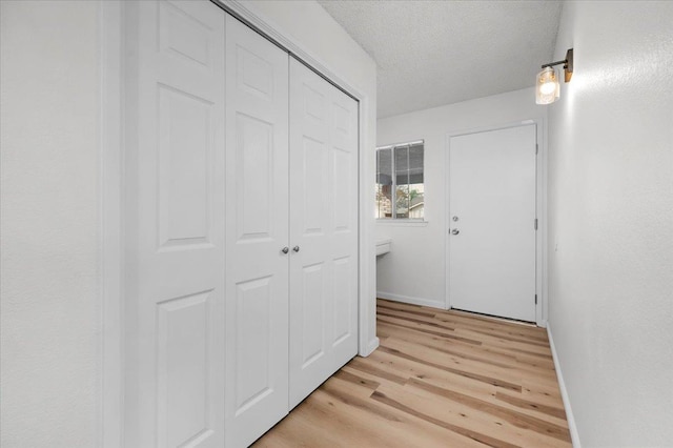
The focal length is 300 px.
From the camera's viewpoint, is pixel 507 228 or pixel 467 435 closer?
pixel 467 435

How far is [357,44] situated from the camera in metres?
2.27

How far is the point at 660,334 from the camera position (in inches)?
22.6

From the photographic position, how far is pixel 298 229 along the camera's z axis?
5.66 feet

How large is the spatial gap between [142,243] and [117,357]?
0.36 meters

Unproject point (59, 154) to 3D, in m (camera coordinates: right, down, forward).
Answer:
(-0.76, -0.19, 0.81)

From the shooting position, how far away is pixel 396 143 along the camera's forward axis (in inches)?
152

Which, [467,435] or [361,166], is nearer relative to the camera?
[467,435]

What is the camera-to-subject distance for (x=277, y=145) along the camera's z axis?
61.5 inches

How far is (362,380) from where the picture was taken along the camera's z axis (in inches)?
79.5

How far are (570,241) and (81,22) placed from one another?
7.17 feet

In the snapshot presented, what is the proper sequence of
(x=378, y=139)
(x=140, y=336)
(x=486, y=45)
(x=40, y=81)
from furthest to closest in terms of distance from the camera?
1. (x=378, y=139)
2. (x=486, y=45)
3. (x=140, y=336)
4. (x=40, y=81)

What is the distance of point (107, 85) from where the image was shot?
88cm

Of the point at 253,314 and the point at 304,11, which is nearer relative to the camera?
the point at 253,314

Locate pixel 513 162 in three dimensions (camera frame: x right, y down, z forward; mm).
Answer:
(1874, -651, 3129)

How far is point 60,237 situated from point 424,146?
3.54 metres

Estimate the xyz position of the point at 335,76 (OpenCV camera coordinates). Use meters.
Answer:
(0.00, -1.00, 2.00)

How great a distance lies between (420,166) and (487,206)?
934 mm

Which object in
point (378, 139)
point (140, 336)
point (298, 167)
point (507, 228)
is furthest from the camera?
point (378, 139)

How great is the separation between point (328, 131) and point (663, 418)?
6.09 ft

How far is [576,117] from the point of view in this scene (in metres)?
1.44

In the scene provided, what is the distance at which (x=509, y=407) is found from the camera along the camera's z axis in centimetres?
173

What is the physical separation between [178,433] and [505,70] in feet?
11.4
